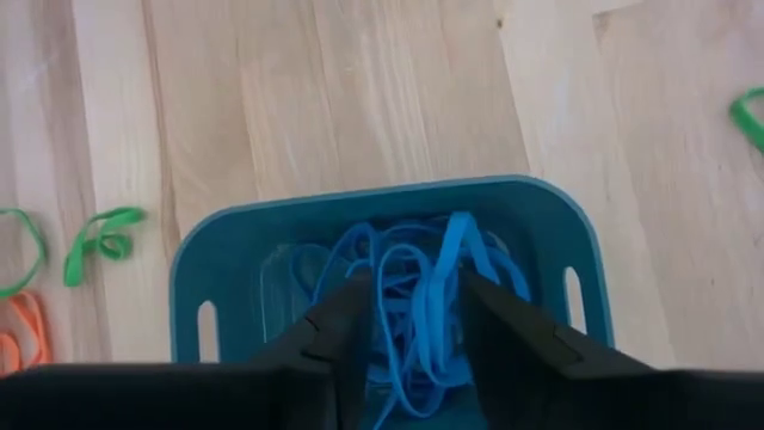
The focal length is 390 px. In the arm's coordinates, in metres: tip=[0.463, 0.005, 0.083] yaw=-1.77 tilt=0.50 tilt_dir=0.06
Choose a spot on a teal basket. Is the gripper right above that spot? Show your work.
Teal basket: at (232, 258)
Spot straight below the gripper: (424, 276)
Error right in the image ≈ -0.084 m
Error up in the image ≈ 0.007 m
Image right, in the arm's axes = (cos(yaw), sin(yaw)) = (cos(-1.77), sin(-1.77)) = (-0.198, -0.980)
Image up, in the arm's axes = (-sin(yaw), cos(yaw)) = (0.980, -0.198)
Move = error right × image right + error up × image up = -0.084 × (-0.198, -0.980) + 0.007 × (0.980, -0.198) = (0.023, 0.081) m
Goal = tip + move = (0.463, 0.005) + (0.023, 0.081) = (0.486, 0.086) m
Length of the move = √(0.023² + 0.081²) = 0.084 m
Lined up (within 0.02 m)? 0.084 ≥ 0.02, so no
